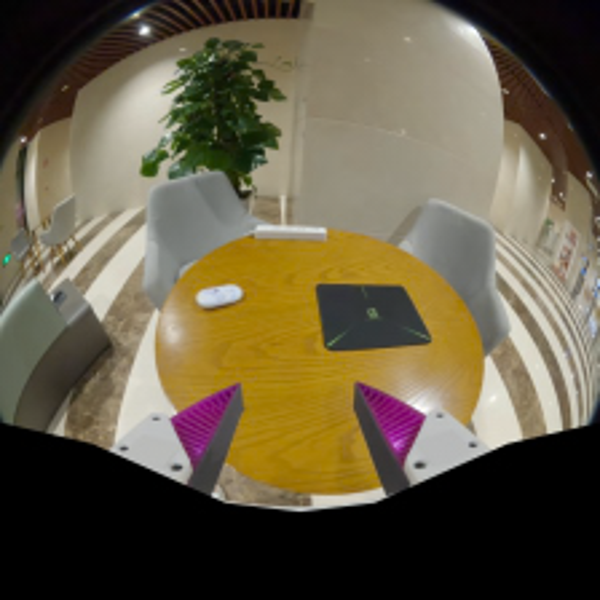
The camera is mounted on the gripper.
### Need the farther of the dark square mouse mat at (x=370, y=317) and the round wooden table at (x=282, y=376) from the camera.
The dark square mouse mat

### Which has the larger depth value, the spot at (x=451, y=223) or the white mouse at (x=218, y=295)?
The spot at (x=451, y=223)

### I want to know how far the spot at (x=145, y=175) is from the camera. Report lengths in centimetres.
131.2 cm

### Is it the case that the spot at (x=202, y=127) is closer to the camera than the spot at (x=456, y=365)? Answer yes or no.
No

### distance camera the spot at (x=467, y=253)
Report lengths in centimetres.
103.9 cm

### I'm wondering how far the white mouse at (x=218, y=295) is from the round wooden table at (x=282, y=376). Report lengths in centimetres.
23.1 cm

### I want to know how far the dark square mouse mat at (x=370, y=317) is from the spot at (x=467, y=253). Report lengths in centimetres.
98.0 cm

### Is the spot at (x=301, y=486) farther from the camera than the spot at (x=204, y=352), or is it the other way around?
The spot at (x=204, y=352)

